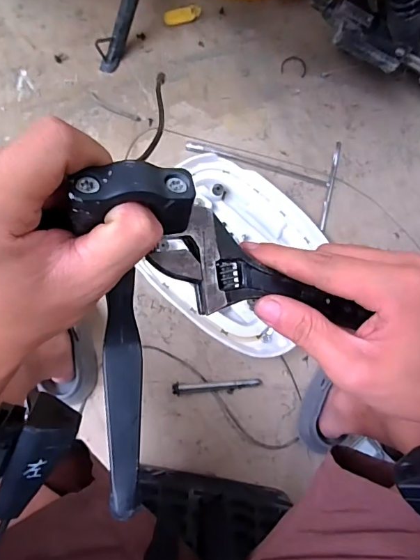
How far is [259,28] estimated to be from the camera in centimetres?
82.8

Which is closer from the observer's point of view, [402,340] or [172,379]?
[402,340]

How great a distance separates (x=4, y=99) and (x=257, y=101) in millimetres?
467

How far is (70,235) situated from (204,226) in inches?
2.72

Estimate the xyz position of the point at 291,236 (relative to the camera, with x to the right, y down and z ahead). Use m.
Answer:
(0.145, -0.077, 0.740)

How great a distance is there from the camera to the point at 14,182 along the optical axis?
14.0cm

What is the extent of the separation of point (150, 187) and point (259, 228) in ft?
1.98

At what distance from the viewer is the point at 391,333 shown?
0.20 meters

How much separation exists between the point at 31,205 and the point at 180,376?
1.933 ft

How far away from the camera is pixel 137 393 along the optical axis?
0.632ft

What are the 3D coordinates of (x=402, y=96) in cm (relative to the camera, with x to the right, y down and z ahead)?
(37.9, -36.0, 82.3)

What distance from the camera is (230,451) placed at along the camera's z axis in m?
0.70

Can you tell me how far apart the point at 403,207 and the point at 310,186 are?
180mm

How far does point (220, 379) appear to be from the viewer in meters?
0.71

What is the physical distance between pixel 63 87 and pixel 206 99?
26.8cm

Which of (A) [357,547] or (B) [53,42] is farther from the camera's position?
(B) [53,42]

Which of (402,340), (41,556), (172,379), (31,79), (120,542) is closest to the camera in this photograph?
(402,340)

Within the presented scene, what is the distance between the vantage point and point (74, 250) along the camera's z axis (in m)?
0.17

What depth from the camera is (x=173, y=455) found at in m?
0.68

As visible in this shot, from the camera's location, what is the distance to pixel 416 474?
0.26 metres

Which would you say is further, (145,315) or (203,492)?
(145,315)

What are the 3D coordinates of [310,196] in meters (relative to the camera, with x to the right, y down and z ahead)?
(0.187, -0.155, 0.774)

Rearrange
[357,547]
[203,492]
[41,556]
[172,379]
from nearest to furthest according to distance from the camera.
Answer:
[41,556] < [357,547] < [203,492] < [172,379]
